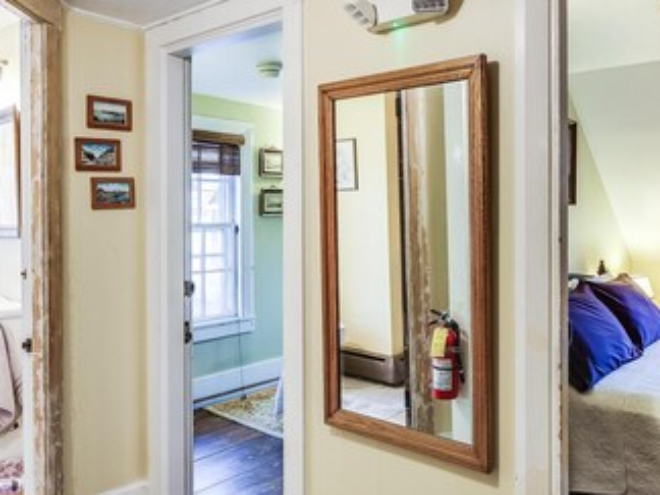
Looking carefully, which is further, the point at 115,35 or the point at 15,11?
the point at 115,35

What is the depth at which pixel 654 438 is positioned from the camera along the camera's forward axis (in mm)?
2220

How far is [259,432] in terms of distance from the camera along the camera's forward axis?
3.94 m

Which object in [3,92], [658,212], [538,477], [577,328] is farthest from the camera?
[658,212]

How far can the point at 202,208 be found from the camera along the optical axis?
466cm

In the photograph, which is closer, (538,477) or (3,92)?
(538,477)

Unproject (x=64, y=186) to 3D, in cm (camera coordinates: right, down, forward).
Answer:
(-103, -25, 251)

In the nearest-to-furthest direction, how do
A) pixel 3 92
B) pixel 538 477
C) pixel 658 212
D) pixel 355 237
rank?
pixel 538 477 < pixel 355 237 < pixel 3 92 < pixel 658 212

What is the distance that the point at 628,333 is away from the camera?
298 cm

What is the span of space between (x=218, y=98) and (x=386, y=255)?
9.95ft

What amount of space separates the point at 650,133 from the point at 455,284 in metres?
2.66

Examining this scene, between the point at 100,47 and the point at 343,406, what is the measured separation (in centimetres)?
179

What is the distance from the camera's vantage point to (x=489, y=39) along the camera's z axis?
1.54m

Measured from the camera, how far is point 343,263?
1.96 meters

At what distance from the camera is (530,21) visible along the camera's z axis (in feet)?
4.68

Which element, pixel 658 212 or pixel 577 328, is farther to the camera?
pixel 658 212

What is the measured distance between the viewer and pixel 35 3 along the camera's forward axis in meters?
2.22

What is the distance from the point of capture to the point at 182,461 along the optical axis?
9.20 feet

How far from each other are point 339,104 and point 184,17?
3.25 feet

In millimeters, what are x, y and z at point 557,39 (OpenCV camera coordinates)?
(571, -521, 1404)

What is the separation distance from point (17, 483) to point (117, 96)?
1645mm

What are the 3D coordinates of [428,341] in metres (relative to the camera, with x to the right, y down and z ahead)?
(0.31, 0.28, 1.79)

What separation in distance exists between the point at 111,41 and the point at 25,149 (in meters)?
0.59
